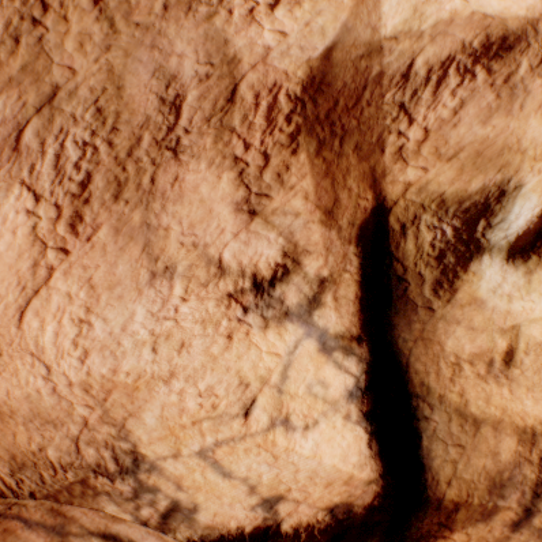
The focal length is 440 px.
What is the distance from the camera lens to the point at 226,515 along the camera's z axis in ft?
8.00

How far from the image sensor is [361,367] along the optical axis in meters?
2.32

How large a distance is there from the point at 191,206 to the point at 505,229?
74.2 inches

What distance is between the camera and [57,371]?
7.57 ft

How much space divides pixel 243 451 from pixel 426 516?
3.73 ft

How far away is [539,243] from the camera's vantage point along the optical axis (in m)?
2.66

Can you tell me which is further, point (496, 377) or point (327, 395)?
point (496, 377)

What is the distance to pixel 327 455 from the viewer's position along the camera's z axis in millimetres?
2195

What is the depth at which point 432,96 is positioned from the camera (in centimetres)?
258

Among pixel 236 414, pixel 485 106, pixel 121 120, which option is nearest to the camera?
pixel 236 414

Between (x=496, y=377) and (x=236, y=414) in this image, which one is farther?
(x=496, y=377)

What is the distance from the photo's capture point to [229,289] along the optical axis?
231 cm

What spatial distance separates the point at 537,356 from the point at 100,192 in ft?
8.84

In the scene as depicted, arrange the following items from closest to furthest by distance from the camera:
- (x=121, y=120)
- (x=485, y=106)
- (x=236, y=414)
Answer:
(x=236, y=414) < (x=121, y=120) < (x=485, y=106)

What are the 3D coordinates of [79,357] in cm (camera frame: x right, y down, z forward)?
(-98, 46, 226)

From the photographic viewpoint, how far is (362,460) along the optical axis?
7.23ft

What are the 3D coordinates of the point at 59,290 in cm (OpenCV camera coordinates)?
(-107, 12, 229)

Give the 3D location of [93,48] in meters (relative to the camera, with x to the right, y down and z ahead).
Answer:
(-0.87, -1.07, 2.37)

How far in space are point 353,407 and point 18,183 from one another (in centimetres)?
206

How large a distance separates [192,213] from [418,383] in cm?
158

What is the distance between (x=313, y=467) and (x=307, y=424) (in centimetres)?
25

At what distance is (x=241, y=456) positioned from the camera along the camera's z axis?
7.43 feet

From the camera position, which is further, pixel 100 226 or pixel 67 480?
pixel 67 480
